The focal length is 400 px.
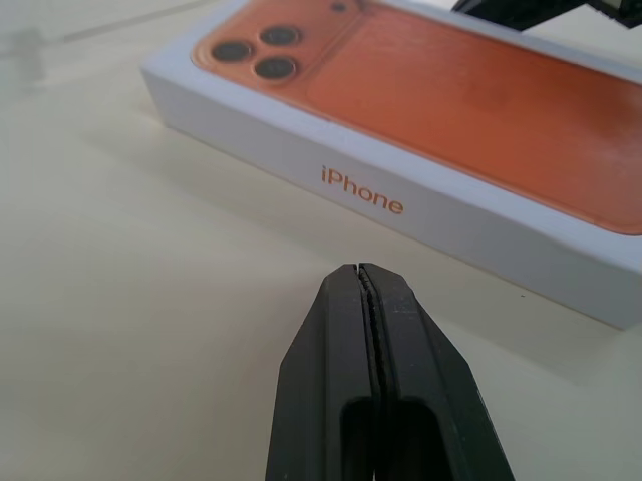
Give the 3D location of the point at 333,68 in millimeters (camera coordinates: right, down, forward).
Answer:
(3, -55, 125)

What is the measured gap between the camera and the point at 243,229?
4.61 inches

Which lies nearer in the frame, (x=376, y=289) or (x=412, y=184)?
(x=376, y=289)

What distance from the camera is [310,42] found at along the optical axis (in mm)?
132

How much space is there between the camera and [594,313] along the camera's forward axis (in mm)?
108

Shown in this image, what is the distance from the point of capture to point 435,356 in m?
0.064

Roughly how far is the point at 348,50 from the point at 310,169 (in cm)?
4.5

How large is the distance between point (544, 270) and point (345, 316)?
0.066 m

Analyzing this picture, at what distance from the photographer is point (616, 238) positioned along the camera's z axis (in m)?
0.095

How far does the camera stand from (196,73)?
12.4cm

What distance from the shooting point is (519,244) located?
0.334 ft

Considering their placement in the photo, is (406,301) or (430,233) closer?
(406,301)

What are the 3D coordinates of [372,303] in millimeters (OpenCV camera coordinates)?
(9, 11, 73)

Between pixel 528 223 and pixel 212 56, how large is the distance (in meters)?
0.108

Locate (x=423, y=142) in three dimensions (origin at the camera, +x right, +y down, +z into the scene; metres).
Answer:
(0.028, -0.028, 0.109)

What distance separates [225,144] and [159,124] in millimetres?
32

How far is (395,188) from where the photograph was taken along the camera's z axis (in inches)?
4.25

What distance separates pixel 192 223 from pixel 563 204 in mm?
102

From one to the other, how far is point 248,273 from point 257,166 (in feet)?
0.137

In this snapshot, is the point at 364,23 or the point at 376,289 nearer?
the point at 376,289

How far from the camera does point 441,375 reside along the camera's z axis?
0.061 metres
